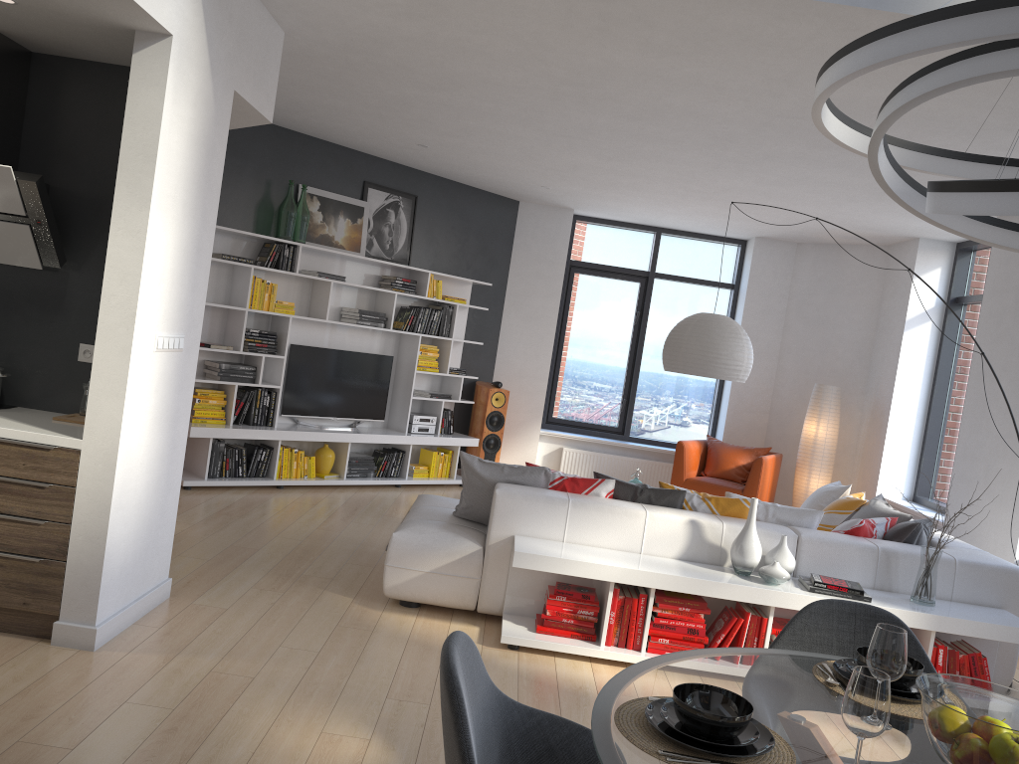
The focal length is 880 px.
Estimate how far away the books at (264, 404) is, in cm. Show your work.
Edges: (265, 388), (263, 425)
True span ≈ 31.4 cm
Apparent span = √((265 − 263)² + (425 − 388)²) = 37 px
Depth = focal length × true span ÷ apparent span = 880 × 31.4 ÷ 37 = 746.8 cm
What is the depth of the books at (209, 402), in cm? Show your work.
Edges: (194, 401), (226, 402)
True span ≈ 26.2 cm
Apparent span = √((226 − 194)² + (402 − 401)²) = 32 px
Depth = focal length × true span ÷ apparent span = 880 × 26.2 ÷ 32 = 720.5 cm
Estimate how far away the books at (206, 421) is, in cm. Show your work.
Edges: (191, 422), (225, 422)
True span ≈ 27.8 cm
Apparent span = 225 − 191 = 34 px
Depth = focal length × true span ÷ apparent span = 880 × 27.8 ÷ 34 = 719.5 cm
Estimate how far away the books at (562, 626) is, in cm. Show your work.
Edges: (535, 622), (596, 637)
True span ≈ 31.9 cm
Apparent span = √((596 − 535)² + (637 − 622)²) = 63 px
Depth = focal length × true span ÷ apparent span = 880 × 31.9 ÷ 63 = 445.6 cm
